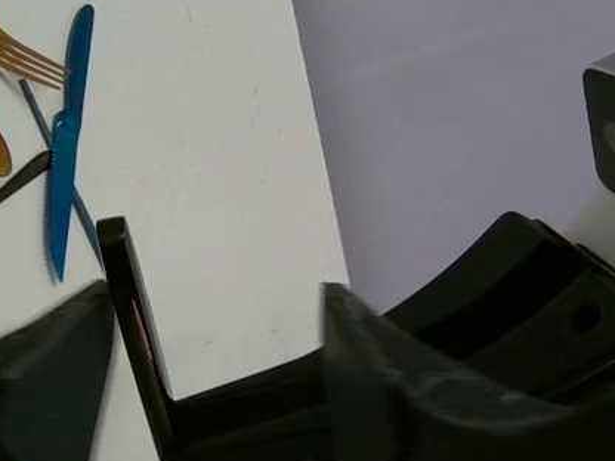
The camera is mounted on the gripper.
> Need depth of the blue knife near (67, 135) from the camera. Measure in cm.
About 38.1 cm
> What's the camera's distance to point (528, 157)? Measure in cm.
About 76.9 cm
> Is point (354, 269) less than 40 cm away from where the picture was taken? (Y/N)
N
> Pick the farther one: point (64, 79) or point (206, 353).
Point (206, 353)
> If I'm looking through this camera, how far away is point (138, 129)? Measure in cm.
About 45.8 cm
